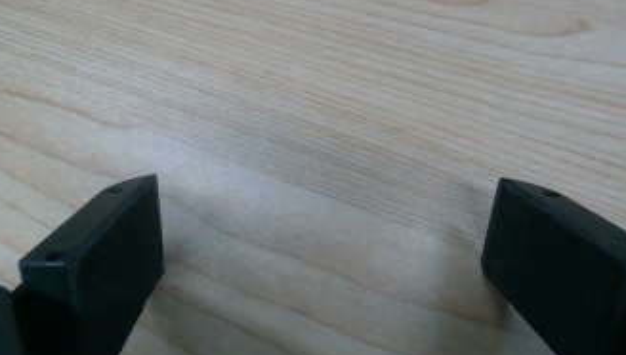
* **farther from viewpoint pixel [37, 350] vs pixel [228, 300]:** Pixel [228, 300].
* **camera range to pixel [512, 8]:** 14.8 cm.
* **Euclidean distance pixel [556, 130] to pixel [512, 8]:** 5.1 cm.
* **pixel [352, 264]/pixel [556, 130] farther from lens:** Pixel [556, 130].
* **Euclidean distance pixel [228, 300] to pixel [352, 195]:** 4.1 cm.
